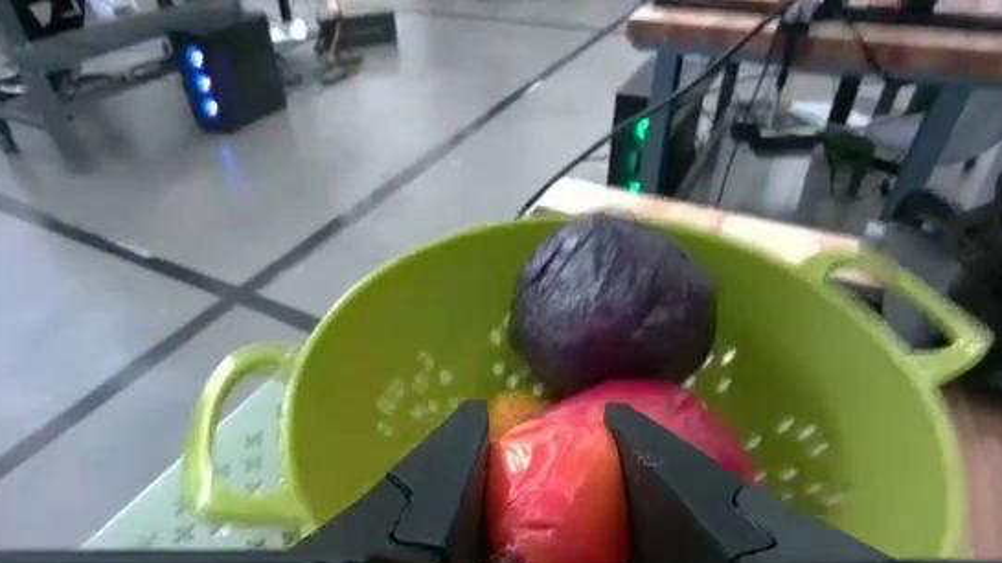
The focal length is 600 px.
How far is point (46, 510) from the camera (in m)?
1.443
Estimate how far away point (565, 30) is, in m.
4.678
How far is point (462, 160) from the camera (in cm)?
292.0
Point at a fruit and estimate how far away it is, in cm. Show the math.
Pixel: (611, 321)
Edges: (512, 313), (712, 287)
Size in the image = √((712 - 512)² + (313 - 287)²) = 202 px
True size ≈ 5.8 cm
Distance from the camera = focal length · true size / size in the image = 600 · 5.8 / 202 = 17.2 cm
